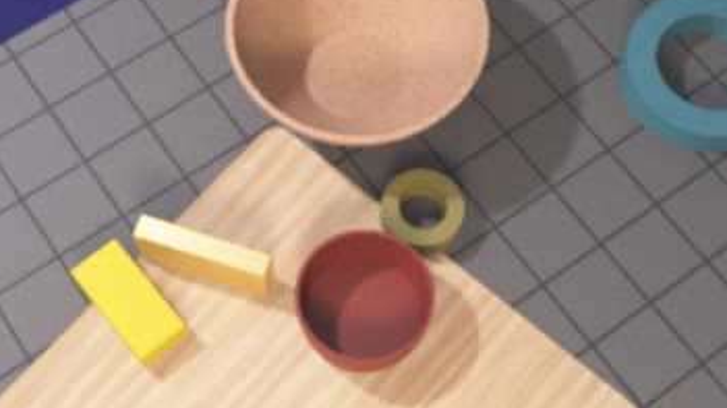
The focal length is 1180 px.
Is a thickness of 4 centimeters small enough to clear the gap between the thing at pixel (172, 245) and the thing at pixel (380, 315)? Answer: No
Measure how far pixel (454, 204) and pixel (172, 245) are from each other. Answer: 18 centimeters
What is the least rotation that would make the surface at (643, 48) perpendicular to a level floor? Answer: 90 deg
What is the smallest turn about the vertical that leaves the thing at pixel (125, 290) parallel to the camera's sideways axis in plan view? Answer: 49 deg
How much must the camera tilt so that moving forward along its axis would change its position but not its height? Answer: 67 deg
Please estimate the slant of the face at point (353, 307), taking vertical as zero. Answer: 90 deg
